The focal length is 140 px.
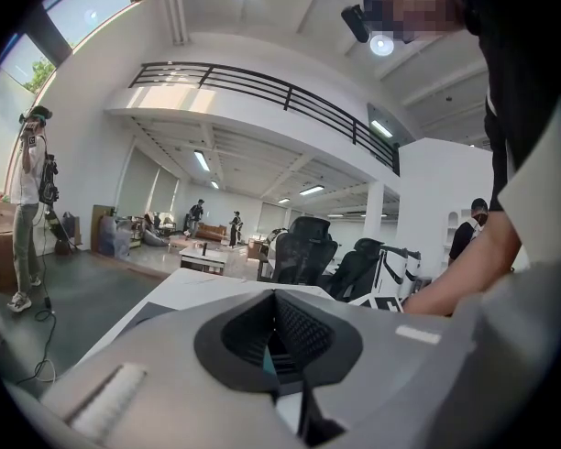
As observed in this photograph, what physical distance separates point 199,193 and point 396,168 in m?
6.682

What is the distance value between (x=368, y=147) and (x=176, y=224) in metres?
6.871

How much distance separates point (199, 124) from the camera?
1.940 m

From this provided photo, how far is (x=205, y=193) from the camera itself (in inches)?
198.98

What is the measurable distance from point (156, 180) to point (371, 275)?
5916 millimetres

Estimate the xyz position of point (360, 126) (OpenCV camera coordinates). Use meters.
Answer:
(1.845, -2.214, 2.512)

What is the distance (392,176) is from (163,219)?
7.464m

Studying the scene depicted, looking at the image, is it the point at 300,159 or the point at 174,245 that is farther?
the point at 174,245

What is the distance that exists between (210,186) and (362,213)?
5952 mm

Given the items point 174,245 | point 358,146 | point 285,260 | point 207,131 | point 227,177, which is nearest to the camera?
point 285,260

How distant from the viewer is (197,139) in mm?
2498

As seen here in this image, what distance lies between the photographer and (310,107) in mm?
2112

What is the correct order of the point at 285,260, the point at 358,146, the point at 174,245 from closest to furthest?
the point at 285,260 → the point at 358,146 → the point at 174,245

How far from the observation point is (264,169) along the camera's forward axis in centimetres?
376.2

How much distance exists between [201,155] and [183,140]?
0.633m

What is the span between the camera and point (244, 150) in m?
2.880

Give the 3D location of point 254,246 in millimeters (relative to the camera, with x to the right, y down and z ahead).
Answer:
(-830, 718, 4310)

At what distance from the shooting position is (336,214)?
17.060ft

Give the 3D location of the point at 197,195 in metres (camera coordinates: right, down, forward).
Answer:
(-3.335, -1.165, 4.976)

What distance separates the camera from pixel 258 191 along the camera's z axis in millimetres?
5079

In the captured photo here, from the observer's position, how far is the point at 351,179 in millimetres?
3217

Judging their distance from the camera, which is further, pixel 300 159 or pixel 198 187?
pixel 198 187

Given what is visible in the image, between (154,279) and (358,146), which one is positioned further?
(358,146)
